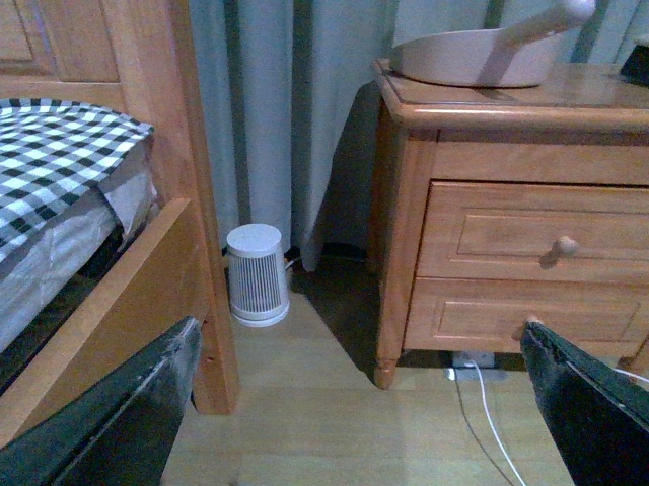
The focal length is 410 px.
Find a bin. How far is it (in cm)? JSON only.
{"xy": [256, 274], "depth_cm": 82.7}
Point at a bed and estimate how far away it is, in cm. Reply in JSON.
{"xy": [61, 182], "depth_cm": 28.2}
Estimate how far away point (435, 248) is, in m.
0.536
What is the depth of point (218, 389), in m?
0.632
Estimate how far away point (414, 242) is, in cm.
53.6
